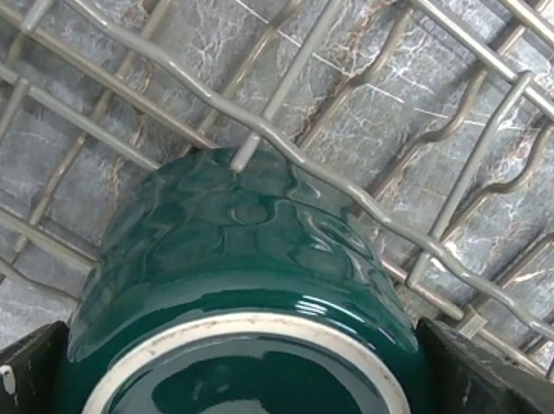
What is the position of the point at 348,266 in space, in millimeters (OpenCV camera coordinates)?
(14, 12, 123)

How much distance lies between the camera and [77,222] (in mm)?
200

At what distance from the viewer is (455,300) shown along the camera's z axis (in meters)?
0.216

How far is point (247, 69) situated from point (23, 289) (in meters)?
0.111

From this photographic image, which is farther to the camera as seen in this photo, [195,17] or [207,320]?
[195,17]

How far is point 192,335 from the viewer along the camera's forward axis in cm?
10.7

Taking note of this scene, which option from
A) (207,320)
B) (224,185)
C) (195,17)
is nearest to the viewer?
(207,320)

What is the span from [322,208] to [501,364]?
0.179 feet

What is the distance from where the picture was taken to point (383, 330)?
11.3 cm

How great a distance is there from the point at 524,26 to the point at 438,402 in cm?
11.6

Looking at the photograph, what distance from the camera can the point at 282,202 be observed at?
140mm

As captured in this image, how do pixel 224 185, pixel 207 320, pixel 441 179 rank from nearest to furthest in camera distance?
1. pixel 207 320
2. pixel 224 185
3. pixel 441 179

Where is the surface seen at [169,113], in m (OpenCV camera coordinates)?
(-0.033, -0.028, 0.185)

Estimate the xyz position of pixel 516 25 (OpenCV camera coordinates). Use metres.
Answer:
(0.070, -0.053, 0.183)

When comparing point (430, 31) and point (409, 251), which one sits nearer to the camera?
point (430, 31)

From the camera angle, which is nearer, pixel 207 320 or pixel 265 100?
pixel 207 320

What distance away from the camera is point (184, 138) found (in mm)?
188

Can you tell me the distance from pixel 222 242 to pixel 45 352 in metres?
0.044

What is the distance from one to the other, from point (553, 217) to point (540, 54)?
0.182 ft

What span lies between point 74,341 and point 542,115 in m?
0.156

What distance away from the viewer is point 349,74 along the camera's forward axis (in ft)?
0.611

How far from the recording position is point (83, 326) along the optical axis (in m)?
0.118

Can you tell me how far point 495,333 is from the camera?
0.729 ft
